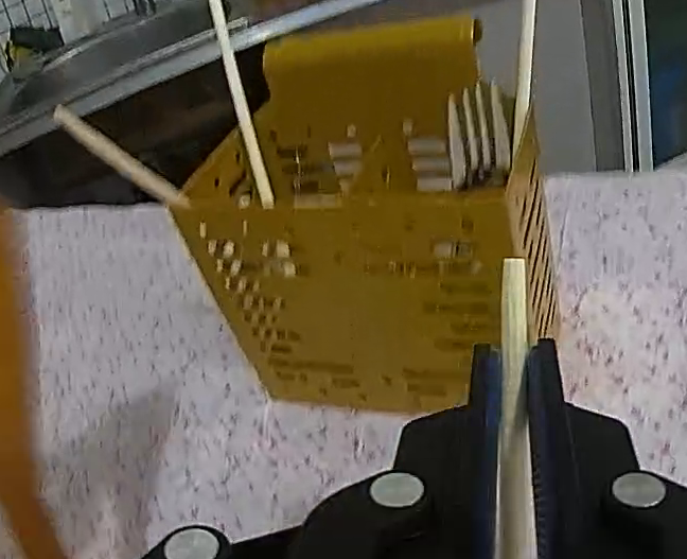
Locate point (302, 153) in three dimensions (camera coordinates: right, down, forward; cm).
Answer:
(-2.2, -6.3, 32.8)

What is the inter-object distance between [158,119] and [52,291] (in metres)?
0.60

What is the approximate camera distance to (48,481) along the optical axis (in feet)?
1.15

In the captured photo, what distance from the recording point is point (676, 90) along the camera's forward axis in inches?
47.25

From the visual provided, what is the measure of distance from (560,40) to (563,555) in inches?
48.17

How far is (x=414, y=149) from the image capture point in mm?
303

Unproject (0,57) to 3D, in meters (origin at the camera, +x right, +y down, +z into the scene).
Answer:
(-0.844, -0.477, 1.343)

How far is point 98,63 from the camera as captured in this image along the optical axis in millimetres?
1073

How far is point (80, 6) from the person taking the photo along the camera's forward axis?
4.204 ft

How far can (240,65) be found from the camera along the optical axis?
3.531 feet

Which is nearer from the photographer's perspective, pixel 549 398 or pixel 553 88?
pixel 549 398

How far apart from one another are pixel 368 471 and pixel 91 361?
0.720 feet

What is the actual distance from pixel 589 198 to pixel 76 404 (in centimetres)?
35.5

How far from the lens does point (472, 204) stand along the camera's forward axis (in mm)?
222

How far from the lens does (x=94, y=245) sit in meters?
0.55

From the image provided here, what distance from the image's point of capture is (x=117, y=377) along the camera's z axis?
39.8 cm

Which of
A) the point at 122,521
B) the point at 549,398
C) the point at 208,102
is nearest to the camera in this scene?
the point at 549,398

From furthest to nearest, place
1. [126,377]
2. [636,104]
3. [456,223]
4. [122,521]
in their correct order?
[636,104]
[126,377]
[122,521]
[456,223]

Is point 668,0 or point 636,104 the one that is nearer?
point 668,0

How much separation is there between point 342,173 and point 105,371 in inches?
8.23

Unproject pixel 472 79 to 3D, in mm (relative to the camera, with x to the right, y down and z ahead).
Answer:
(54, -86, 269)

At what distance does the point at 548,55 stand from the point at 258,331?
3.381ft

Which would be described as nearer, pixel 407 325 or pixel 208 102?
pixel 407 325
